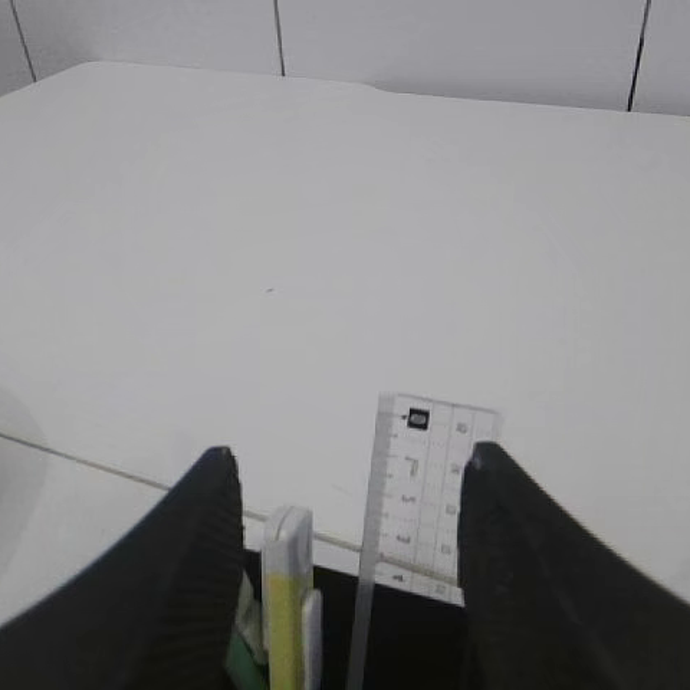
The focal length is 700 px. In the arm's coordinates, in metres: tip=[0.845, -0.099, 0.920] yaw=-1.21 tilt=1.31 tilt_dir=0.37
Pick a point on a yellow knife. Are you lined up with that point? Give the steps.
Yellow knife: pixel (283, 577)
Spot straight below the gripper: (361, 682)
Offset right in the image ≈ -0.017 m
Offset up in the image ≈ 0.013 m
Image right, in the arm's axes = (cos(yaw), sin(yaw)) = (cos(-1.21), sin(-1.21)) = (0.353, -0.936)
Image up, in the arm's axes = (-sin(yaw), cos(yaw)) = (0.936, 0.353)
Move = offset right · image right + offset up · image up = -0.017 · (0.353, -0.936) + 0.013 · (0.936, 0.353) = (0.006, 0.021) m
New position = tip + move = (0.845, -0.099) + (0.006, 0.021) = (0.851, -0.078) m
Length of the move = √(0.006² + 0.021²) = 0.022 m
Lined up (within 0.02 m)? 0.022 ≥ 0.02, so no
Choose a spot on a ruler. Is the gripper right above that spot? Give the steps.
Ruler: pixel (423, 496)
Spot straight below the gripper: (361, 682)
Offset right in the image ≈ 0.017 m
Offset up in the image ≈ 0.025 m
Image right, in the arm's axes = (cos(yaw), sin(yaw)) = (cos(-1.21), sin(-1.21)) = (0.353, -0.936)
Image up, in the arm's axes = (-sin(yaw), cos(yaw)) = (0.936, 0.353)
Move = offset right · image right + offset up · image up = 0.017 · (0.353, -0.936) + 0.025 · (0.936, 0.353) = (0.029, -0.007) m
New position = tip + move = (0.845, -0.099) + (0.029, -0.007) = (0.874, -0.106) m
Length of the move = √(0.029² + (-0.007)²) = 0.030 m
Lined up (within 0.02 m)? 0.030 ≥ 0.02, so no
